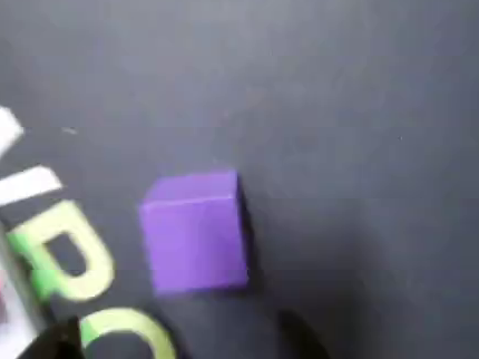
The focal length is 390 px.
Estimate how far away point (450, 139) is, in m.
0.109
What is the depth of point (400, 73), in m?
0.105
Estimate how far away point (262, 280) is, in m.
0.122
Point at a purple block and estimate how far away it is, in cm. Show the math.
Position in the image: (189, 213)
Edge pixels: (144, 237), (241, 227)
Span in pixels = sqrt((241 - 144)**2 + (237 - 227)**2) = 98 px
True span ~ 2.3 cm
Distance = focal length * true span / span in pixels = 390 * 2.3 / 98 = 9.2 cm
